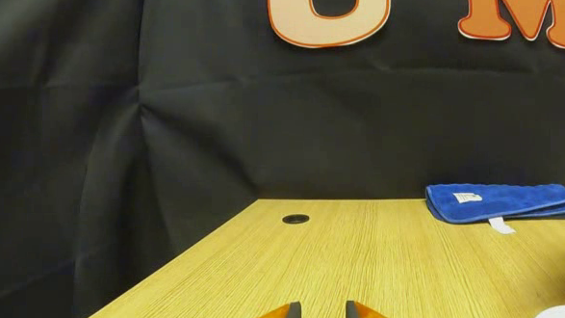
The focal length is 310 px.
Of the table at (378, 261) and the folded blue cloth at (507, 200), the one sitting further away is the folded blue cloth.
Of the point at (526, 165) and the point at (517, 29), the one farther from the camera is the point at (526, 165).
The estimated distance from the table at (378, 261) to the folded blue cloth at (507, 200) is 331 mm.
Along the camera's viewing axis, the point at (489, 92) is 529 mm out.
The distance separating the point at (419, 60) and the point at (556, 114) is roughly 356 mm.
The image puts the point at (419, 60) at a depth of 566 mm.
